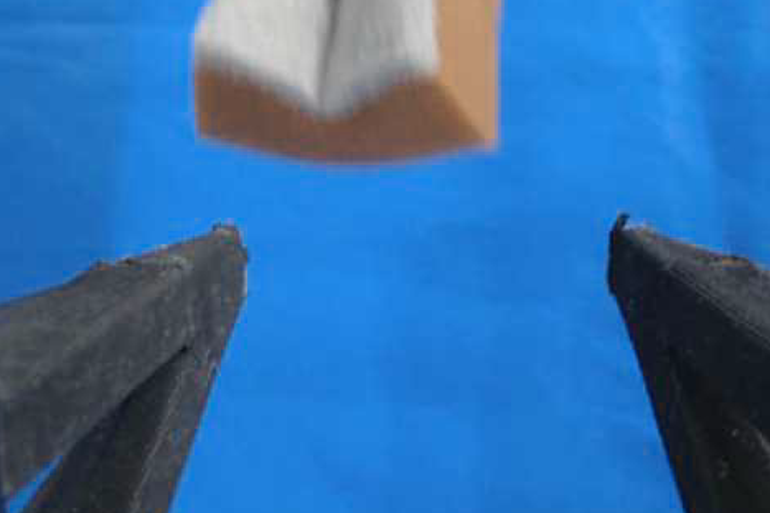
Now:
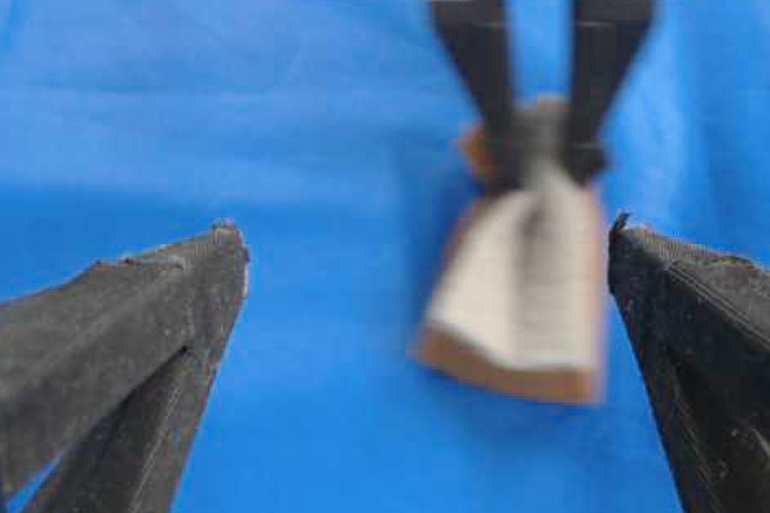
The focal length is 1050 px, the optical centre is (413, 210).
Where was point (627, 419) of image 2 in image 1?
[628, 383]
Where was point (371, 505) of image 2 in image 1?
[364, 470]
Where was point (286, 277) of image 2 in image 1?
[275, 230]
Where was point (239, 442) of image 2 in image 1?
[227, 403]
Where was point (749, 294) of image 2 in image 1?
on the gripper
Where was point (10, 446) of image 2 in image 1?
on the gripper
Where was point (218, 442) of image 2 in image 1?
hidden
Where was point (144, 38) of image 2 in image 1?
out of view
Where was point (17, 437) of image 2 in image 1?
on the gripper
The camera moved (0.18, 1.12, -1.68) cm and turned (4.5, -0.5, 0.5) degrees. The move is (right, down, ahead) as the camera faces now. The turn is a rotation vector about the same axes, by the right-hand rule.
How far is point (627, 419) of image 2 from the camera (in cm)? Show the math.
In image 1: (628, 383)
Lens distortion: small
Corrected for the turn = (628, 383) rotated by (-4.5, 0.5, -0.5) degrees = (643, 467)
Shift in y = 467 - 419 = 48 px
Pixels from centre = 467 - 210 = 257 px
Depth = (focal length * move down - pixels from centre * move ahead) / shift = (1050 * 1.12 - 257 * (-1.68)) / 48 = (1176 - (-431.76)) / 48 = 1607.76 / 48 = 33.5 cm
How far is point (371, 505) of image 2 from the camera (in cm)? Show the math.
In image 1: (364, 470)
Lens distortion: small
Corrected for the turn = (364, 470) rotated by (-4.5, 0.5, -0.5) degrees = (375, 560)
Shift in y = 560 - 505 = 55 px
Pixels from centre = 560 - 210 = 350 px
Depth = (focal length * move down - pixels from centre * move ahead) / shift = (1050 * 1.12 - 350 * (-1.68)) / 55 = (1176 - (-588)) / 55 = 1764 / 55 = 32.1 cm
